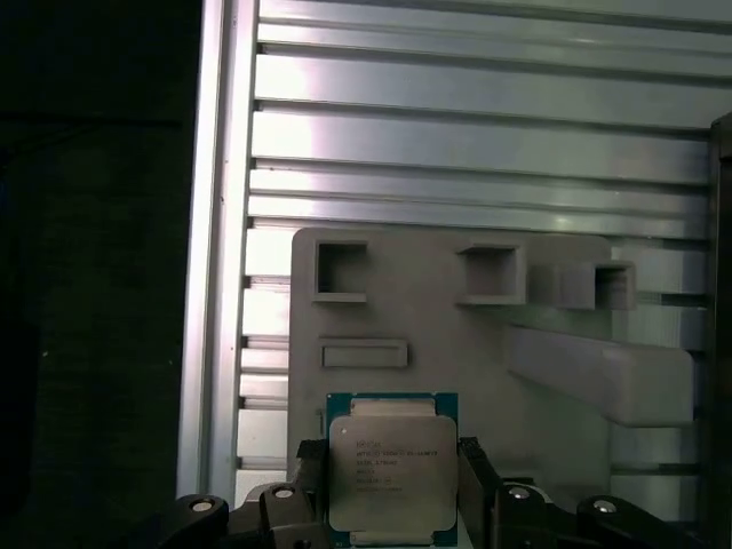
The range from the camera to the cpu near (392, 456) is 15 cm.
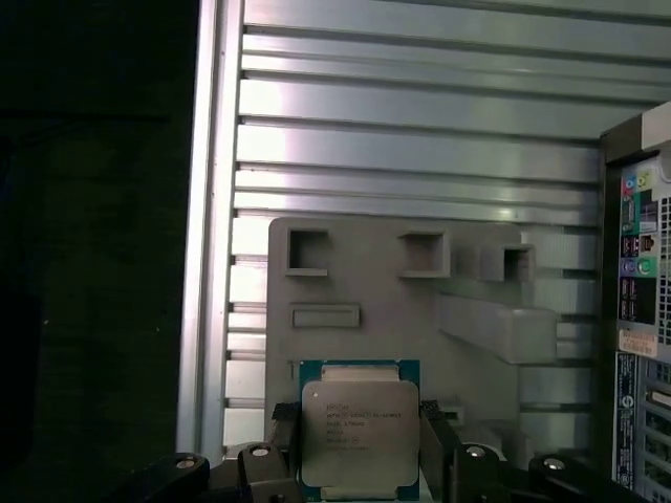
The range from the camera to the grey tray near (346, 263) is 35 cm.
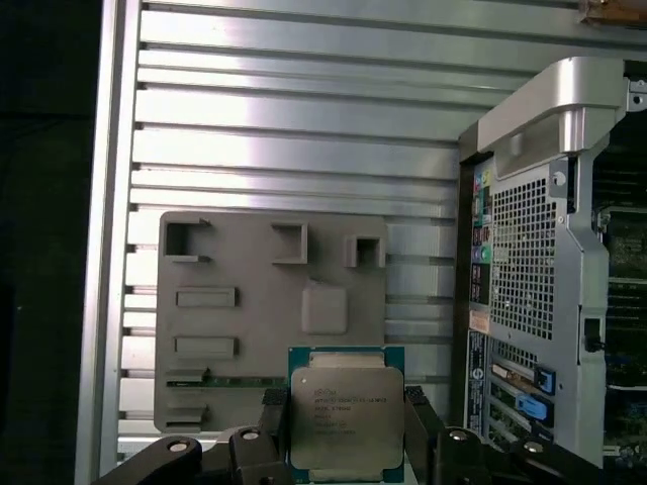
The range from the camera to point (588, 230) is 25 cm.
